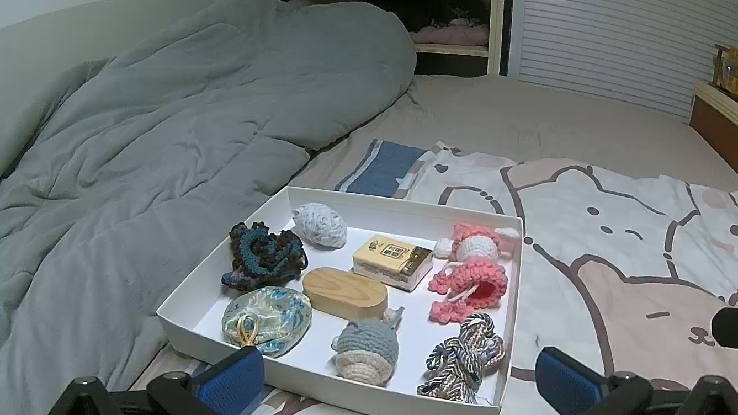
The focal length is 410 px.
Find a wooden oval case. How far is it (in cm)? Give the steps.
Location: (345, 296)
Opposite edges: (337, 317), (351, 271)
Apparent size = sqrt((351 - 337)^2 + (317 - 271)^2) = 48 px
Actual size: about 4.8 cm
Depth = focal length * actual size / apparent size = 410 * 4.8 / 48 = 41.0 cm
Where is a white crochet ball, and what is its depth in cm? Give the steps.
Location: (320, 225)
Opposite edges: (319, 203), (319, 247)
Apparent size = 247 - 203 = 44 px
Actual size: about 5.4 cm
Depth = focal length * actual size / apparent size = 410 * 5.4 / 44 = 50.3 cm
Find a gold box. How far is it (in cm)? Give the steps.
Location: (392, 263)
Opposite edges: (356, 250), (427, 273)
Apparent size = sqrt((427 - 356)^2 + (273 - 250)^2) = 75 px
Actual size: about 7.8 cm
Depth = focal length * actual size / apparent size = 410 * 7.8 / 75 = 42.6 cm
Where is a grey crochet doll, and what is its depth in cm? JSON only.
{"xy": [365, 351], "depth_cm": 30.8}
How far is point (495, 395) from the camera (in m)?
0.31
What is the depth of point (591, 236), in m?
0.50
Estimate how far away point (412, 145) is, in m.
0.76
